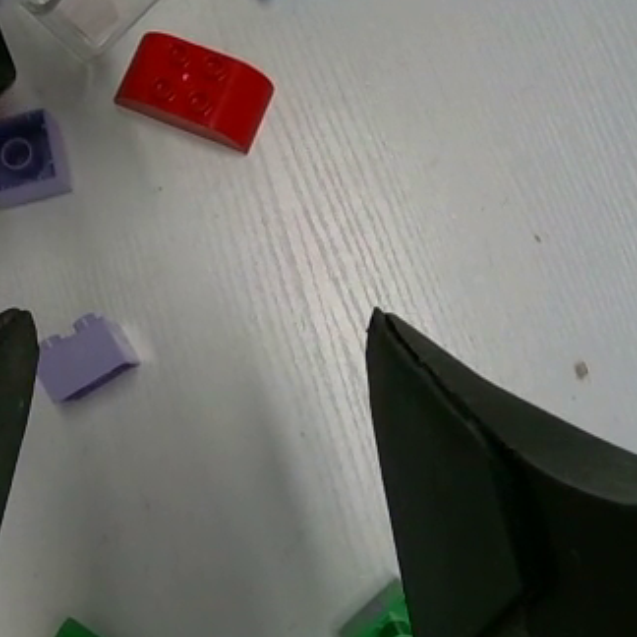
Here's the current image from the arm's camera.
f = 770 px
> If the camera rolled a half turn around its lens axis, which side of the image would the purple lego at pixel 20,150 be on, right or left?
right
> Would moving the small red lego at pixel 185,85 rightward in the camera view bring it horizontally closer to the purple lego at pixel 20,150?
no
